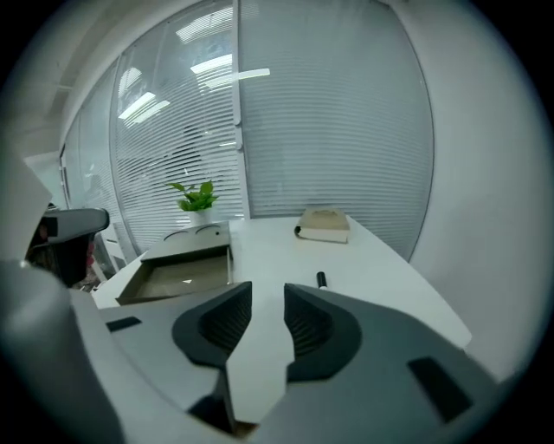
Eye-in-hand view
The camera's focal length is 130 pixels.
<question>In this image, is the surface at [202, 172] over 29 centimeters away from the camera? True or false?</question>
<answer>true</answer>
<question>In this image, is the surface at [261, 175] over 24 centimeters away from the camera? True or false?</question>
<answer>true</answer>
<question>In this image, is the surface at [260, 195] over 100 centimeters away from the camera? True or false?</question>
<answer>false</answer>
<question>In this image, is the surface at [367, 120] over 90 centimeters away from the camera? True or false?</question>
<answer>false</answer>
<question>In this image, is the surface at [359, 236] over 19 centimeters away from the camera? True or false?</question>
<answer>true</answer>
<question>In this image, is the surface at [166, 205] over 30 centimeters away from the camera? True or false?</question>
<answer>true</answer>
